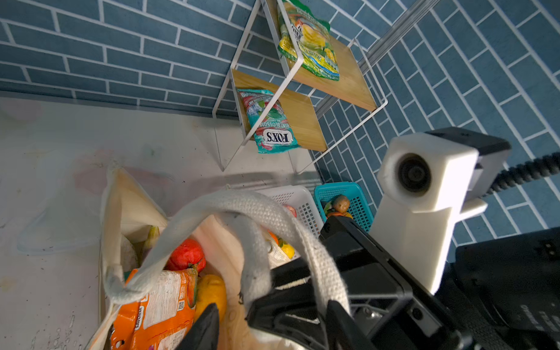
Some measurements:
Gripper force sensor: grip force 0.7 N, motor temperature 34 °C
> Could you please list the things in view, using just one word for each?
bag, packets, shelf, baskets, gripper, camera, tiles, counter
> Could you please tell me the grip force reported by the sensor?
0.7 N
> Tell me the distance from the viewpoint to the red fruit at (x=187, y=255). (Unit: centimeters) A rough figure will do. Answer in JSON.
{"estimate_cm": 35}
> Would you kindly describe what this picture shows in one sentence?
A black robotic gripper is at the handles of an open, light-coloured bag holding groceries, with baskets and a small shelf of colourful packets beside a blue tiled wall.
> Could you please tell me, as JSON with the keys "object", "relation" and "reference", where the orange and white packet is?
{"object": "orange and white packet", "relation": "in", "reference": "light-coloured bag"}
